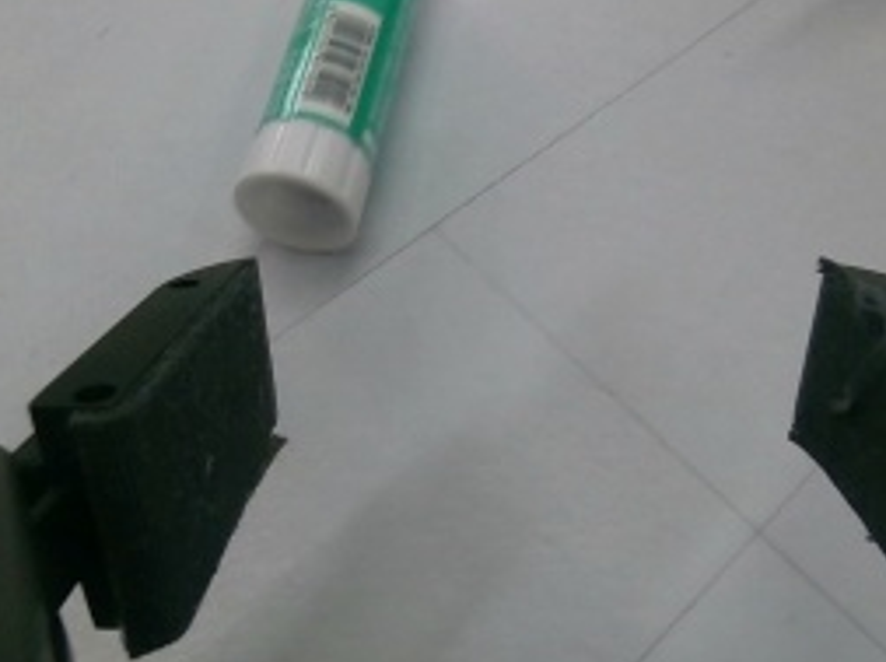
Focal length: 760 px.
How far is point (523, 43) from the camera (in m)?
0.194
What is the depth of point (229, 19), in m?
0.193
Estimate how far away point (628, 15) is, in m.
0.201
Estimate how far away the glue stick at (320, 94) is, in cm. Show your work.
True span ≈ 2.2 cm
Opposite edges: (278, 84), (387, 112)
Apparent span = √((387 − 278)² + (112 − 84)²) = 113 px
Depth = focal length × true span / apparent span = 760 × 2.2 / 113 = 14.8 cm
